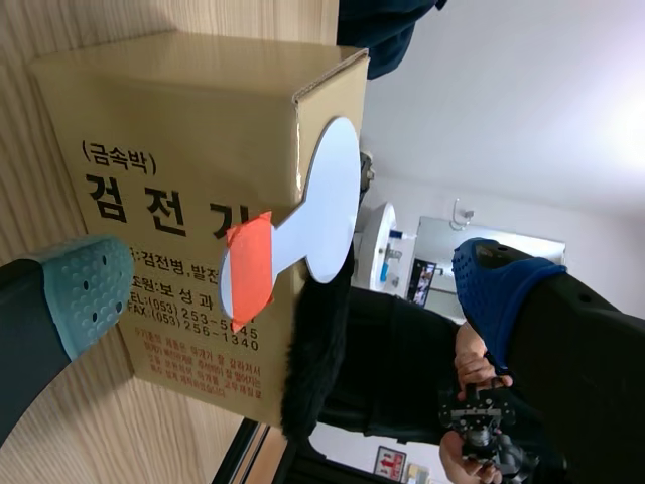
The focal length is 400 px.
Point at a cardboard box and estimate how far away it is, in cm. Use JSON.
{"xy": [188, 131], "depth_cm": 13.0}
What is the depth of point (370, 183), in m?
2.511
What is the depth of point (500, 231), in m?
2.400
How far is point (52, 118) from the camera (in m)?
0.148
